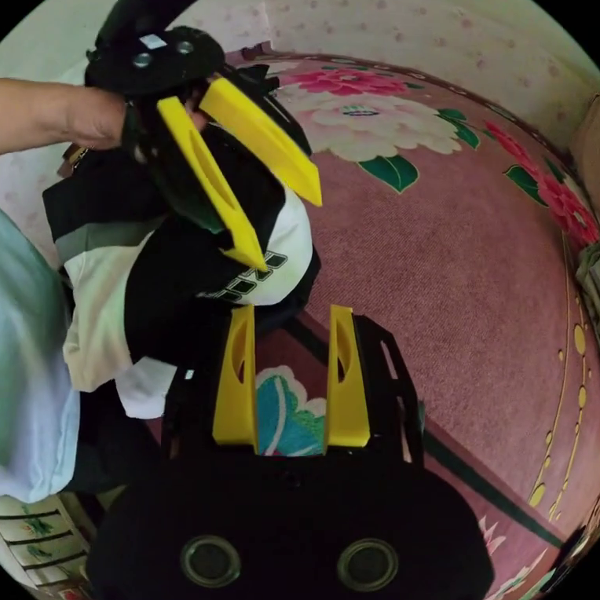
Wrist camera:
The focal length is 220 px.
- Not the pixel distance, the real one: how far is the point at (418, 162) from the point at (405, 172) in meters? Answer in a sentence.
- A straight line from the point at (418, 162) to the point at (405, 172) would be 0.052 m long.
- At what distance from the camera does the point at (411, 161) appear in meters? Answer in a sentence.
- The picture puts the point at (411, 161) at a depth of 0.322 m.
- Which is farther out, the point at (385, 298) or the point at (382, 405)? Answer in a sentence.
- Checking the point at (385, 298) against the point at (382, 405), the farther from the camera turns out to be the point at (385, 298).
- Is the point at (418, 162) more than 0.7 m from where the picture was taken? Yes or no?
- no
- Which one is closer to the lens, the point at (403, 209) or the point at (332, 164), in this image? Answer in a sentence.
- Looking at the point at (403, 209) and the point at (332, 164), the camera sits closer to the point at (403, 209).
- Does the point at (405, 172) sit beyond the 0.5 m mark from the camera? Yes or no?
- no
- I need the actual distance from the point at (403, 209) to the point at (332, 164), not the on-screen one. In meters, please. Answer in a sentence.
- The distance separating the point at (403, 209) and the point at (332, 164) is roughly 0.139 m.
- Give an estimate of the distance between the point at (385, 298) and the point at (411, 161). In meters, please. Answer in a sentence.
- The Euclidean distance from the point at (385, 298) to the point at (411, 161) measures 0.285 m.
